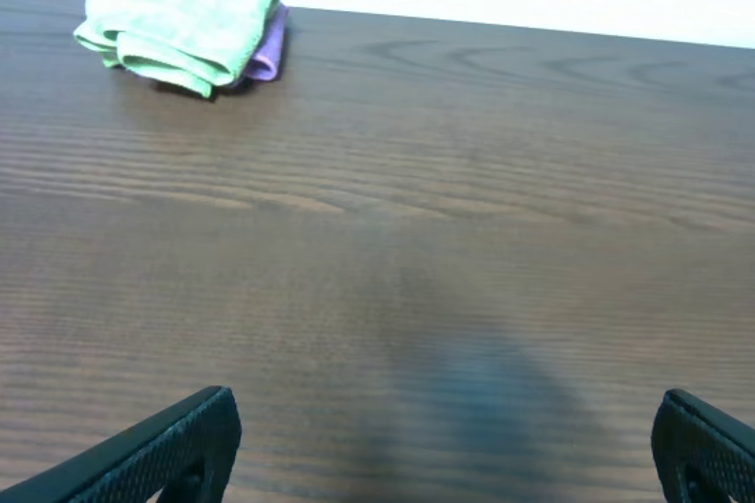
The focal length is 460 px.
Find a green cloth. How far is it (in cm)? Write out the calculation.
Location: (182, 41)
Opposite edges: (88, 48), (255, 48)
Apparent size = 255 - 88 = 167 px
True size ≈ 12.8 cm
Depth = focal length · true size / apparent size = 460 · 12.8 / 167 = 35.3 cm
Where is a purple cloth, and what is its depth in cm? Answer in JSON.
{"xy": [263, 64], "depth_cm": 40.4}
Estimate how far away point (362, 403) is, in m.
0.224
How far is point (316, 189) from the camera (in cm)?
32.5
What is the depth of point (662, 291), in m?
0.293
